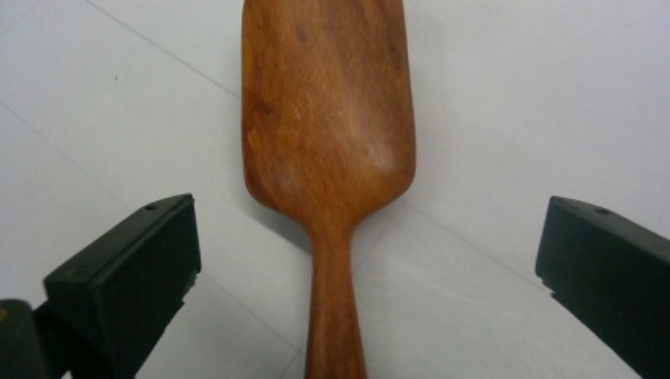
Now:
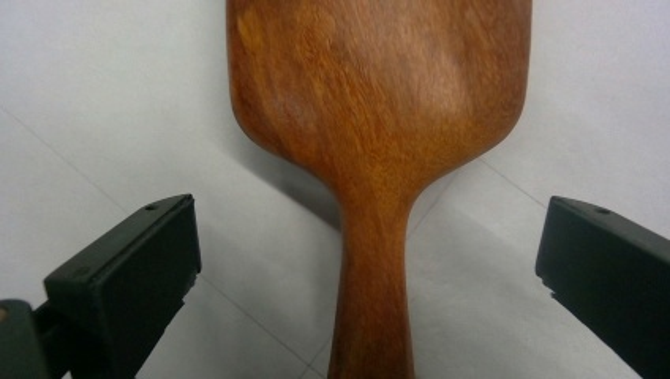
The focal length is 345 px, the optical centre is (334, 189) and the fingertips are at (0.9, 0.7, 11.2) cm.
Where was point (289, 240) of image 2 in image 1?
[280, 264]
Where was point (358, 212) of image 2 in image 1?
[318, 239]
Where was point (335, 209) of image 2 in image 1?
[306, 239]
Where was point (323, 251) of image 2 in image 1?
[302, 270]
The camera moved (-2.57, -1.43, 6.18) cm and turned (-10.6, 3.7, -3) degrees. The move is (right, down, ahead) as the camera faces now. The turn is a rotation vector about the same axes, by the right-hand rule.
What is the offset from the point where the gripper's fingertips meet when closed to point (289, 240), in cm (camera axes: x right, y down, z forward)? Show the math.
Match in image 1: (280, 264)
Lens distortion: small
With the camera's turn undone = (280, 264) rotated by (10.6, -3.7, 3) degrees = (256, 196)
Shift in y = 196 − 240 = -44 px
Pixels from centre = 196 − 189 = 7 px
Depth = (focal length × move down − pixels from centre × move ahead) ÷ shift = (345 × (-1.43) − 7 × 6.18) ÷ (-44) = (-493.35 − 43.26) ÷ (-44) = -536.61 ÷ (-44) = 12.2 cm
Right of the camera = (x − centre x) × depth ÷ focal length = (289 − 334) × 12.2 ÷ 345 = -1.6 cm
Down from the camera = (y − centre y) × depth ÷ focal length = (240 − 189) × 12.2 ÷ 345 = 1.8 cm
From the fingertips = (right, down, depth) − fingertips = (-1.6, 1.8, 12.2) − (0.9, 0.7, 11.2) = (-2.5, 1.1, 1.0) cm
Would the fingertips close on that exact spot? maybe
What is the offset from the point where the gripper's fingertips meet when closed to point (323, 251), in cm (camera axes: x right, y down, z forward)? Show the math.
Match in image 1: (302, 270)
Lens distortion: small
With the camera's turn undone = (302, 270) rotated by (10.6, -3.7, 3) degrees = (278, 203)
Shift in y = 203 − 251 = -48 px
Pixels from centre = 203 − 189 = 14 px
Depth = (focal length × move down − pixels from centre × move ahead) ÷ shift = (345 × (-1.43) − 14 × 6.18) ÷ (-48) = (-493.35 − 86.52) ÷ (-48) = -579.87 ÷ (-48) = 12.1 cm
Right of the camera = (x − centre x) × depth ÷ focal length = (323 − 334) × 12.1 ÷ 345 = -0.4 cm
Down from the camera = (y − centre y) × depth ÷ focal length = (251 − 189) × 12.1 ÷ 345 = 2.2 cm
From the fingertips = (right, down, depth) − fingertips = (-0.4, 2.2, 12.1) − (0.9, 0.7, 11.2) = (-1.3, 1.5, 0.9) cm
Would the fingertips close on that exact spot? maybe
